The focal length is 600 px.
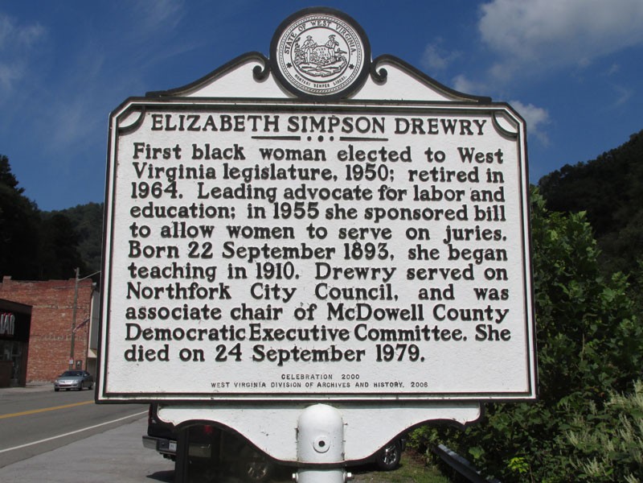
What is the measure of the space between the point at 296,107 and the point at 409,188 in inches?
36.0

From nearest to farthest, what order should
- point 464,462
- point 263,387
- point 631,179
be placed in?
point 263,387, point 464,462, point 631,179

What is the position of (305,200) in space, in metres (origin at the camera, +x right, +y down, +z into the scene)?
(-0.10, -0.26, 3.83)

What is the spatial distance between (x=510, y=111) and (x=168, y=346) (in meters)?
2.70

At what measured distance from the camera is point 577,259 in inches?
229

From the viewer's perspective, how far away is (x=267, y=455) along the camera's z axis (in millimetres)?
3682

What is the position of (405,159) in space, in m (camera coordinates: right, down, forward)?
(0.55, -0.53, 3.94)

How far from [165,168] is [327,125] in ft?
3.56

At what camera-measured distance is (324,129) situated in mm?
3959

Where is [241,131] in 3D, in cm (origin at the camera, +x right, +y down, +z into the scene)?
(-52, -72, 394)

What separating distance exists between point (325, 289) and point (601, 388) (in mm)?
3026

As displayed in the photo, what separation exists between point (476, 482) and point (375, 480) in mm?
2633

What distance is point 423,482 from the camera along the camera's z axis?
8.39 meters

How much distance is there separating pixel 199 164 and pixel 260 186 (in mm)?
417

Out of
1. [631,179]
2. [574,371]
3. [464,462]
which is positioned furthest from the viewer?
[631,179]

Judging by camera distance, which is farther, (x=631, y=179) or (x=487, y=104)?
(x=631, y=179)

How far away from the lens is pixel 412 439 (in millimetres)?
10859

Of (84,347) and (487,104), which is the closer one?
(487,104)

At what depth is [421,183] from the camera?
3.90 m

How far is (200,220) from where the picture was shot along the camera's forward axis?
3785mm

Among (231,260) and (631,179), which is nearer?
(231,260)

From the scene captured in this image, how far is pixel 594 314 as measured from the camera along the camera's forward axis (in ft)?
18.5

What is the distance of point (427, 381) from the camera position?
3.68 m
